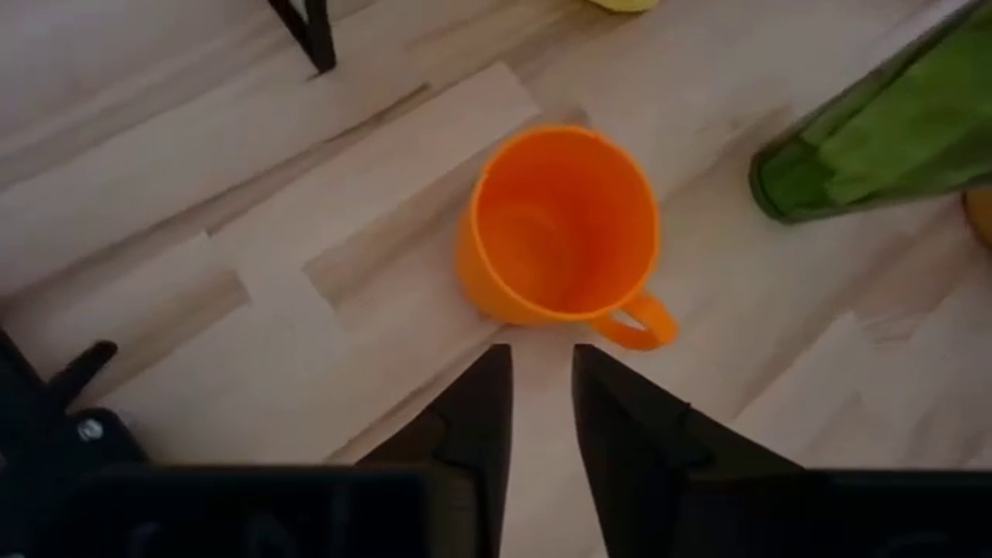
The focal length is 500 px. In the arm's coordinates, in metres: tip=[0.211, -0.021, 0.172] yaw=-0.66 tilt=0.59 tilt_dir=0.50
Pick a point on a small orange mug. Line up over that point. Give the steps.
Small orange mug: pixel (560, 227)
Going straight down, the gripper lands at: (435, 375)
Error right in the picture ≈ 0.069 m
Error up in the picture ≈ 0.087 m
Picture right, in the arm's axes = (cos(yaw), sin(yaw)) = (cos(-0.66), sin(-0.66)) = (0.790, -0.613)
Picture up, in the arm's axes = (-sin(yaw), cos(yaw)) = (0.613, 0.790)
Move = error right * picture right + error up * picture up = 0.069 * (0.790, -0.613) + 0.087 * (0.613, 0.790) = (0.108, 0.026) m
New position = tip + move = (0.211, -0.021) + (0.108, 0.026) = (0.319, 0.005) m
Distance to move = sqrt(0.108^2 + 0.026^2) = 0.111 m
Lined up before the move (within 0.02 m)? 0.111 >= 0.02, so no
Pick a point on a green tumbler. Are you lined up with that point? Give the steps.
Green tumbler: pixel (893, 146)
Going straight down, the gripper lands at: (435, 375)
Error right in the picture ≈ 0.208 m
Error up in the picture ≈ 0.110 m
Picture right, in the arm's axes = (cos(yaw), sin(yaw)) = (cos(-0.66), sin(-0.66)) = (0.790, -0.613)
Picture up, in the arm's axes = (-sin(yaw), cos(yaw)) = (0.613, 0.790)
Move = error right * picture right + error up * picture up = 0.208 * (0.790, -0.613) + 0.110 * (0.613, 0.790) = (0.232, -0.041) m
New position = tip + move = (0.211, -0.021) + (0.232, -0.041) = (0.443, -0.062) m
Distance to move = sqrt(0.232^2 + (-0.041)^2) = 0.236 m
Lined up (within 0.02 m)? 0.236 >= 0.02, so no
